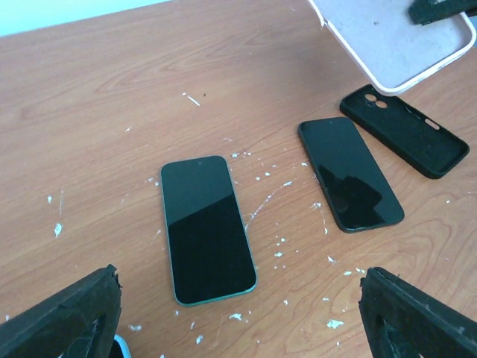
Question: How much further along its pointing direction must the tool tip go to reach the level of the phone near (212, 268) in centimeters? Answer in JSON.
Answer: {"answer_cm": 12.5}

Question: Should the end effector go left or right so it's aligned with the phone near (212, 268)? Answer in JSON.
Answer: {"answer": "left"}

